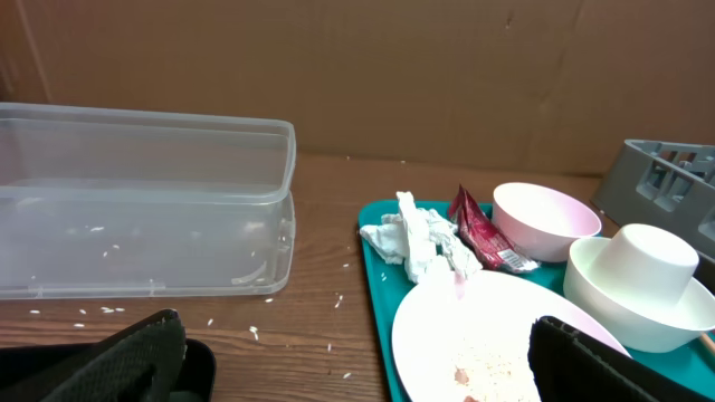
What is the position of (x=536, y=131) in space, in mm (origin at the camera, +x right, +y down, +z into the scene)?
(300, -120, 609)

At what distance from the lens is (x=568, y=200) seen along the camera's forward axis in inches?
17.73

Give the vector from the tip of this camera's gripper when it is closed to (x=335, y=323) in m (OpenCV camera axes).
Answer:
(-0.019, 0.070, 0.214)

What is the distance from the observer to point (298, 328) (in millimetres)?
300

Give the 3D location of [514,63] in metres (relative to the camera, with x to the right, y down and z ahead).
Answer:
(0.237, -0.212, 0.550)

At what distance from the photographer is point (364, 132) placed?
0.60 meters

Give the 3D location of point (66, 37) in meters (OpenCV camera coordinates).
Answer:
(-0.414, -0.234, 0.509)

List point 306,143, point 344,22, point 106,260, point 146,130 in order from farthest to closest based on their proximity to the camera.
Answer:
point 306,143, point 344,22, point 146,130, point 106,260

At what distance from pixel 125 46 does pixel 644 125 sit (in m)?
0.83

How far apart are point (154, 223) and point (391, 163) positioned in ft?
1.34

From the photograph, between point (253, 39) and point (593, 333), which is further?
point (253, 39)

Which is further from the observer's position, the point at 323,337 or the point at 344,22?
the point at 344,22

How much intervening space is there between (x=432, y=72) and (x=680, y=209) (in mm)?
365

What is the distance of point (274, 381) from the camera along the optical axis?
257mm

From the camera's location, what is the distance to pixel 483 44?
1.754 feet

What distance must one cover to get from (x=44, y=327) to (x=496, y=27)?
24.19 inches

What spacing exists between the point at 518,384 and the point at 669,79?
591 mm

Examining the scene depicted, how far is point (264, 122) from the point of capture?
408 millimetres

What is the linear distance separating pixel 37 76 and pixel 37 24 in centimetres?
7.6

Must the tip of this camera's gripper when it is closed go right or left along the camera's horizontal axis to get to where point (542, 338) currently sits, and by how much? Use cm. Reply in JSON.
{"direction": "right", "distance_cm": 4.7}

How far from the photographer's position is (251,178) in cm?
44.4

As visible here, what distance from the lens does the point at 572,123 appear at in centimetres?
60.5

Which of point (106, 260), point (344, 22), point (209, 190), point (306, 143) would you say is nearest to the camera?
point (106, 260)

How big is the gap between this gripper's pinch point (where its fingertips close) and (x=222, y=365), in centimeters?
21.2

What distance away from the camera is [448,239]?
0.36 meters

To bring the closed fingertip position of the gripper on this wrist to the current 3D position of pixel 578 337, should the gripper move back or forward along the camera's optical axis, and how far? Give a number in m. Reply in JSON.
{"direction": "back", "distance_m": 0.017}

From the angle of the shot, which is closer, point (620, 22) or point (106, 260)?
point (106, 260)
